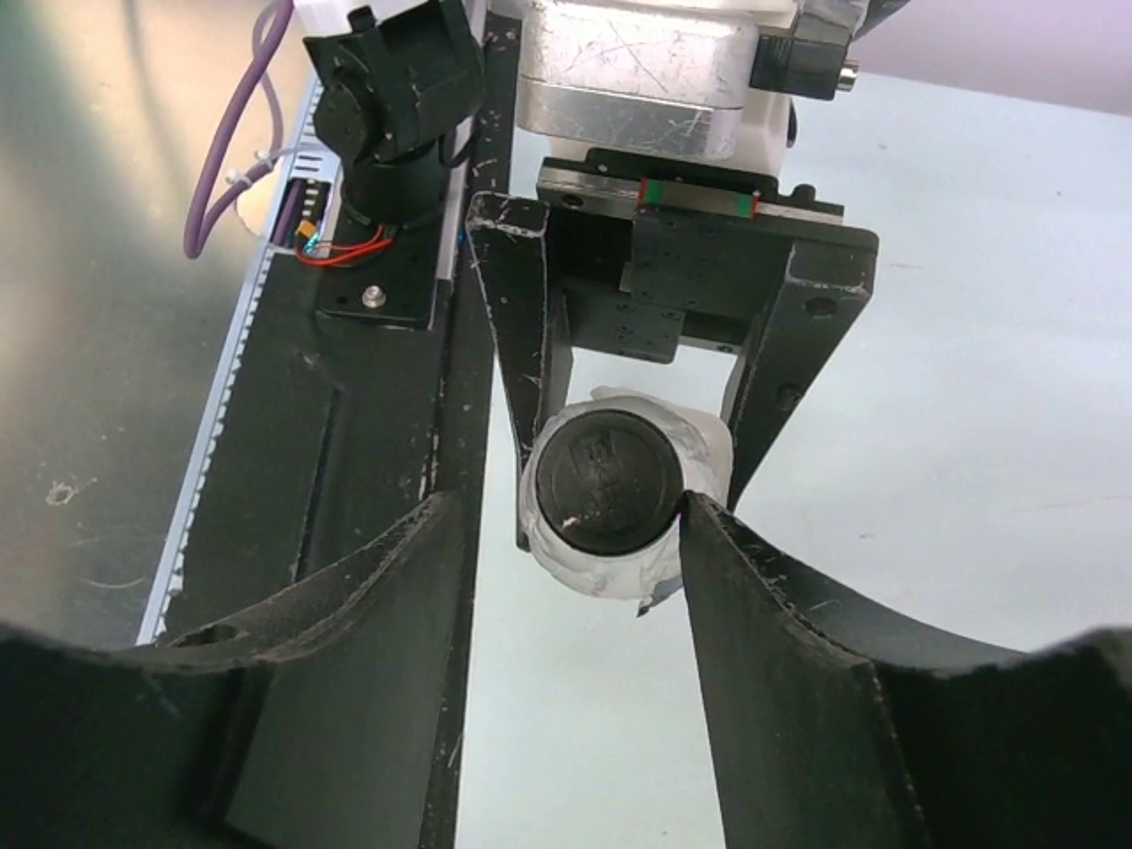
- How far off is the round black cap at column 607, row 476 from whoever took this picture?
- 14.3 cm
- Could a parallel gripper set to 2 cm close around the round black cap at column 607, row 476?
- No
